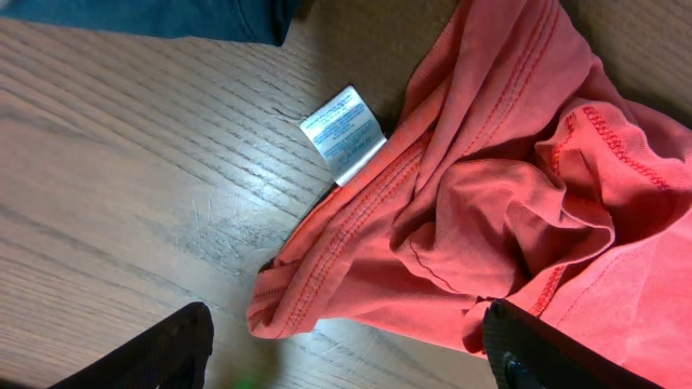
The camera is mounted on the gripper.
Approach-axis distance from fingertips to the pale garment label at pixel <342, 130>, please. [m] Estimated 0.097 metres.
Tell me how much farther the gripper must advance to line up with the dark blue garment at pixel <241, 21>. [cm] Approximately 6.7 centimetres.
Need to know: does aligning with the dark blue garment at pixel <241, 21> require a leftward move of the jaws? yes
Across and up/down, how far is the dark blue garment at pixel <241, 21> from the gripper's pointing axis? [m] Shift 0.037 metres left and 0.073 metres up.
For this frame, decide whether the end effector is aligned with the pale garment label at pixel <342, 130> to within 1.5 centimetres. no
